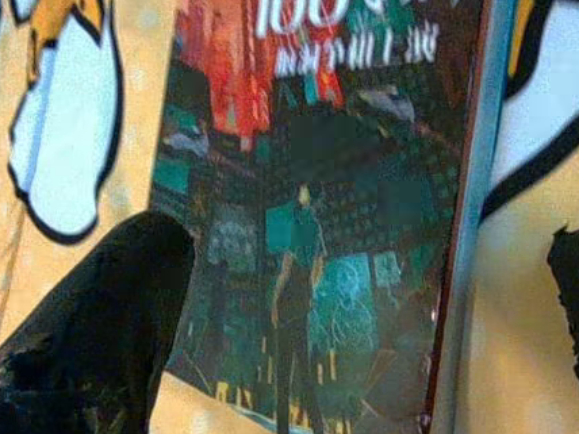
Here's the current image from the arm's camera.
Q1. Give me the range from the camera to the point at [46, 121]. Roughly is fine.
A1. Around 28 centimeters

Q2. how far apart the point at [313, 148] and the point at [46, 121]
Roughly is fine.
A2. Around 18 centimeters

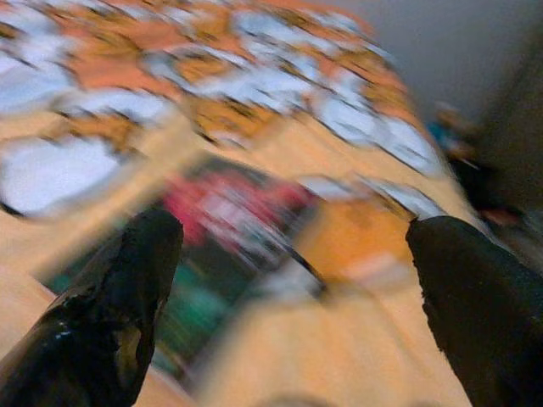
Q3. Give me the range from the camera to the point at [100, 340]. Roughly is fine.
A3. Around 6 centimeters

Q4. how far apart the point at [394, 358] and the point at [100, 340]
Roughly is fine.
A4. Around 21 centimeters

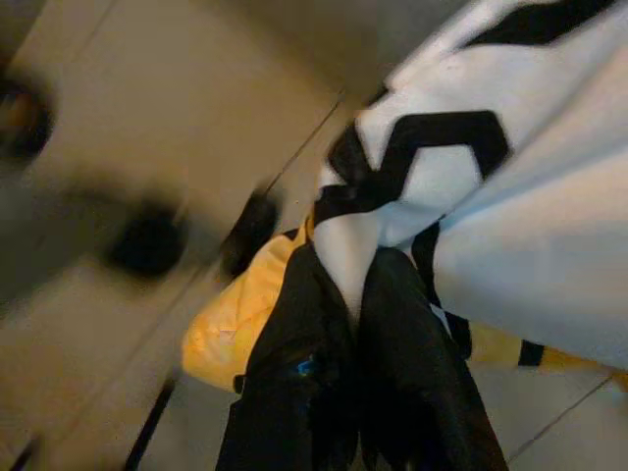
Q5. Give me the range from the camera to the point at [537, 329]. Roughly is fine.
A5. Around 8 centimeters

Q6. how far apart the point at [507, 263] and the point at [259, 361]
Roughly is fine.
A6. Around 5 centimeters

